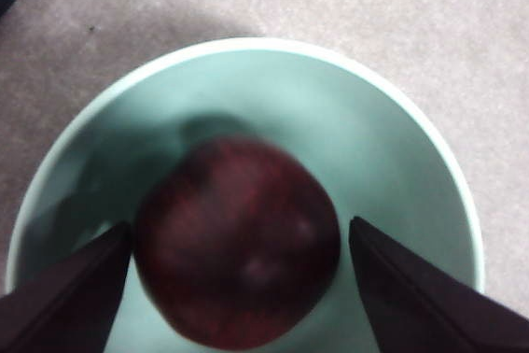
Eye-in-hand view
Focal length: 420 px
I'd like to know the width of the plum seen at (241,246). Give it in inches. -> 2.0
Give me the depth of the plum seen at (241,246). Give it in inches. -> 3.9
